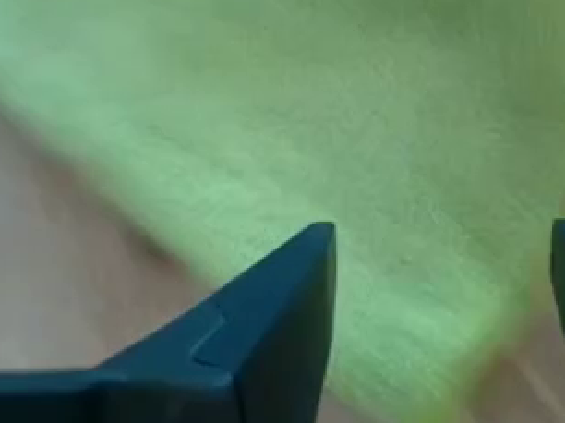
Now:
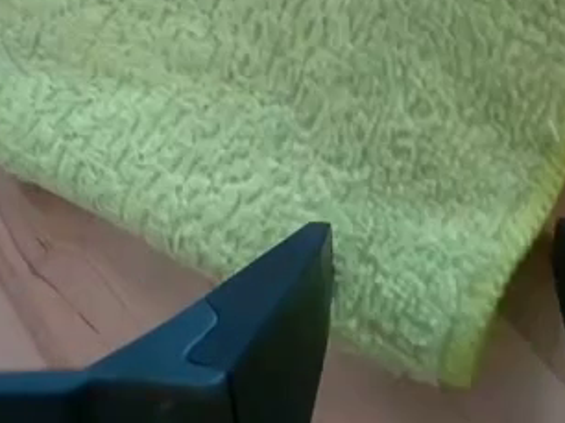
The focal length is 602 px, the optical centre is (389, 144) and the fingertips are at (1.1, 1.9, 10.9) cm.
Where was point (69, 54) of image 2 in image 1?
[197, 146]
